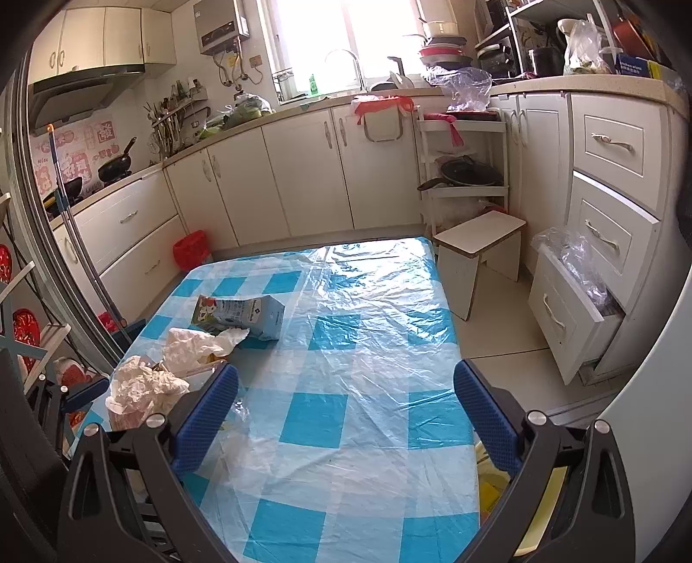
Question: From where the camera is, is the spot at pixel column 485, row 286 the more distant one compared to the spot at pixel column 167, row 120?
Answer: no

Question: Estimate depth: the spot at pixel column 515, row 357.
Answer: 67cm

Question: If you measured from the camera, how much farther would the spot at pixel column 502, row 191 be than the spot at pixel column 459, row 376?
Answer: 82cm

